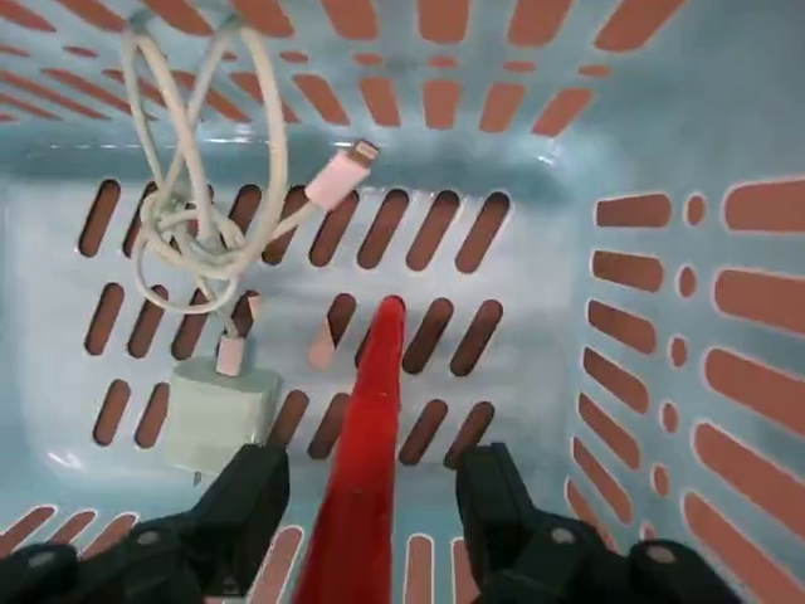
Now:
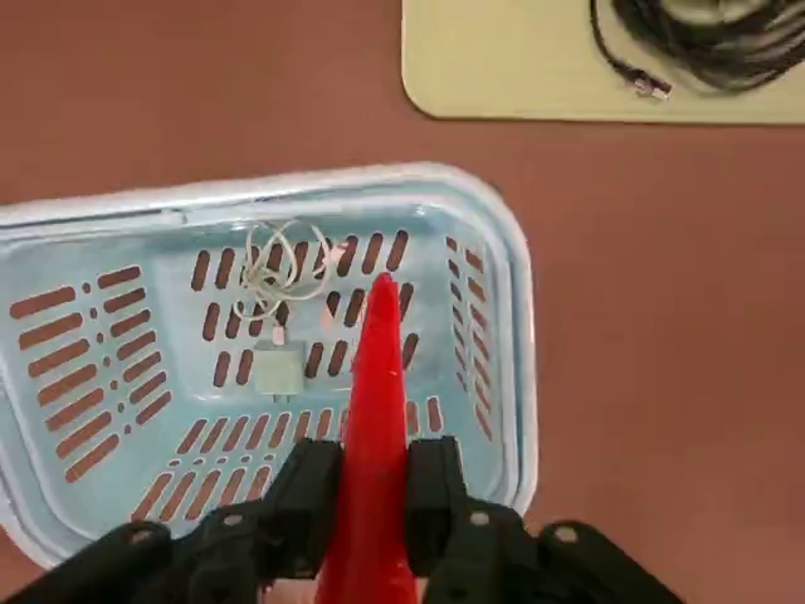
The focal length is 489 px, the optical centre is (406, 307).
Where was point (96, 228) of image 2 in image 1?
out of view
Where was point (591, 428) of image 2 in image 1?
out of view
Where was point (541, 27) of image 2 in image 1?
out of view
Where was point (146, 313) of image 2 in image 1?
out of view
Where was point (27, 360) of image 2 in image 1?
out of view
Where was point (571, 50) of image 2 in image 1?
out of view
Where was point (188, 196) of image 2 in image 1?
out of view
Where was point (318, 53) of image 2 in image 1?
out of view
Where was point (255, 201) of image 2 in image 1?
out of view
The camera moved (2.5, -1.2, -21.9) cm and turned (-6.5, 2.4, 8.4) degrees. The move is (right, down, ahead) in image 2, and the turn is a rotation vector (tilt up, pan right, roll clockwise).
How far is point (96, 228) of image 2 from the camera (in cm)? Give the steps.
Same point in image 1: out of view, so can't triangulate
Estimated depth ≈ 25.2 cm
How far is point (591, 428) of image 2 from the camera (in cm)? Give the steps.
Same point in image 1: out of view, so can't triangulate
Estimated depth ≈ 47.3 cm
